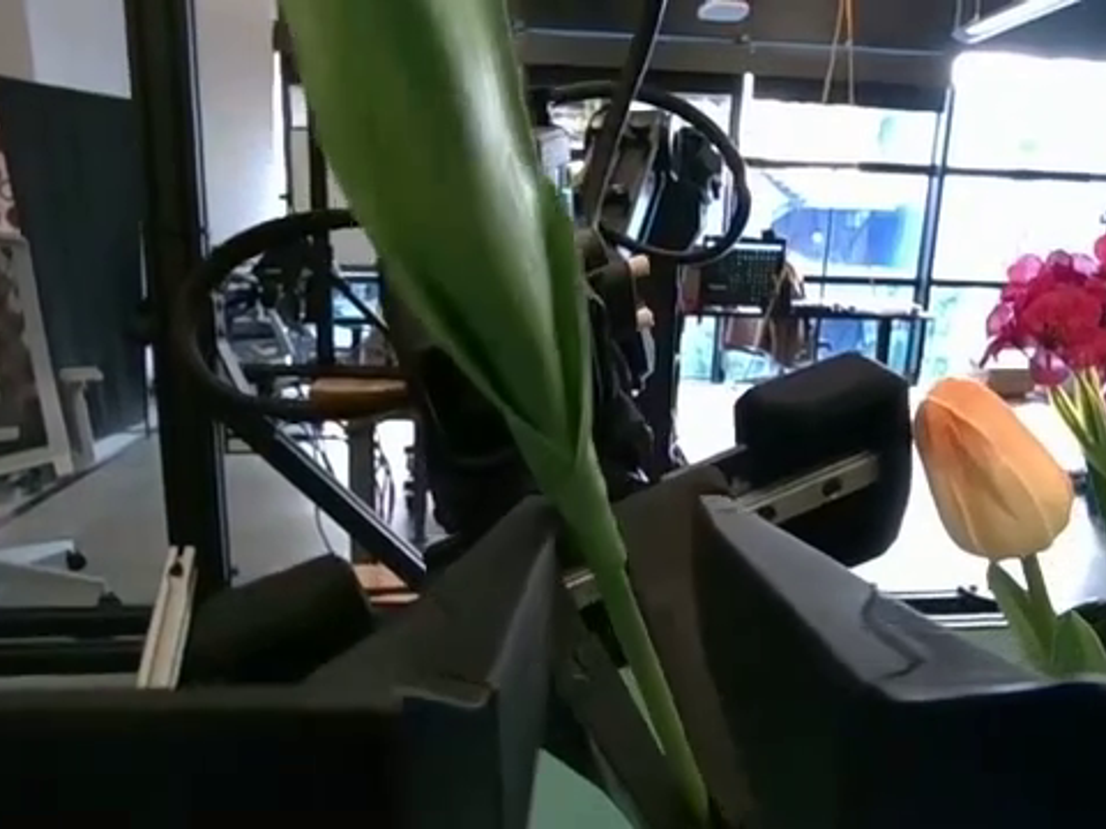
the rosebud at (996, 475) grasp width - 2.8 cm
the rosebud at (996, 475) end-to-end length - 4.3 cm
